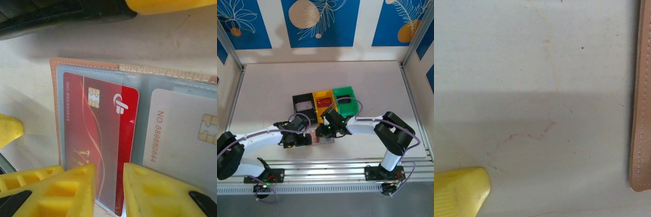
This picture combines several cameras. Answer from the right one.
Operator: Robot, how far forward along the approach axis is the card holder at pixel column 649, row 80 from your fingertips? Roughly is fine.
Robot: Roughly 1 centimetre
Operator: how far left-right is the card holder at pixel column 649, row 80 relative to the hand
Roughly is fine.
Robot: 3 centimetres right
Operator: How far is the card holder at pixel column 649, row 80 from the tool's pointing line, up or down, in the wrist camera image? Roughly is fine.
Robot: 4 centimetres up
